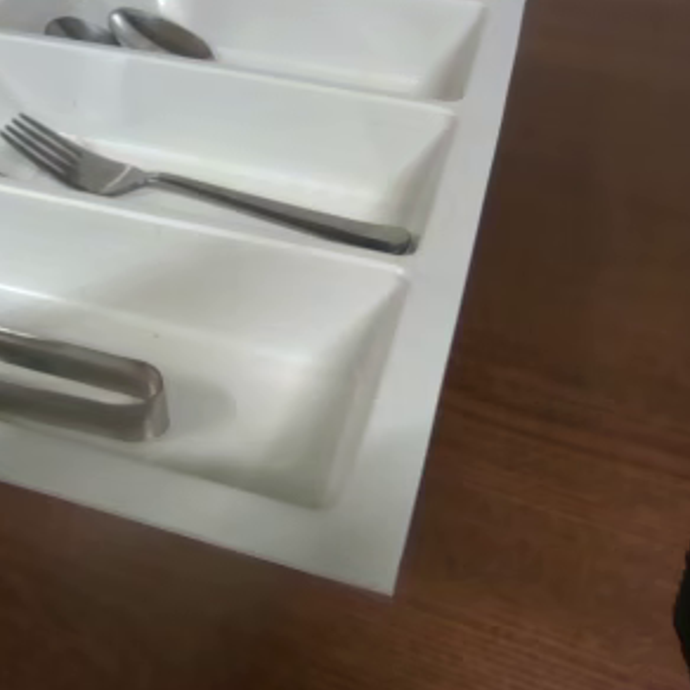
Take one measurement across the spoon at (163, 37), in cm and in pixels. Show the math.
True size ≈ 5.6 cm
Edge pixels: (110, 21), (212, 52)
Size in the image = sqrt((212 - 110)^2 + (52 - 21)^2) = 107 px
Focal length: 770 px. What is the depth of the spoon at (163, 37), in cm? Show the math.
Distance = focal length * true size / size in the image = 770 * 5.6 / 107 = 40.3 cm
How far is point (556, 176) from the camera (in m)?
0.369
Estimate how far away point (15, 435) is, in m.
0.197
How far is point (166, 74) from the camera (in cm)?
34.7
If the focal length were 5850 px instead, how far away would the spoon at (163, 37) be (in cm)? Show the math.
Distance = focal length * true size / size in the image = 5850 * 5.6 / 107 = 306.2 cm
